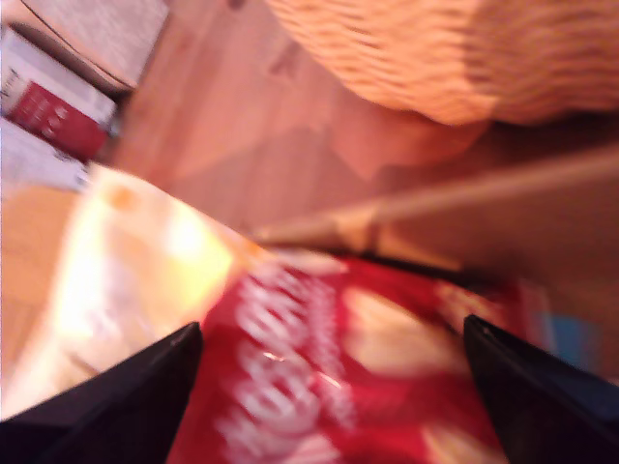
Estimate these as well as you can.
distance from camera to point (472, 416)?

It's about 11.8 centimetres away.

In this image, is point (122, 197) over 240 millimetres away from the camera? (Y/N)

N

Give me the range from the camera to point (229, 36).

Around 38.3 centimetres.

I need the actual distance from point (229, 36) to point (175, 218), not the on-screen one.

About 29.1 centimetres apart.

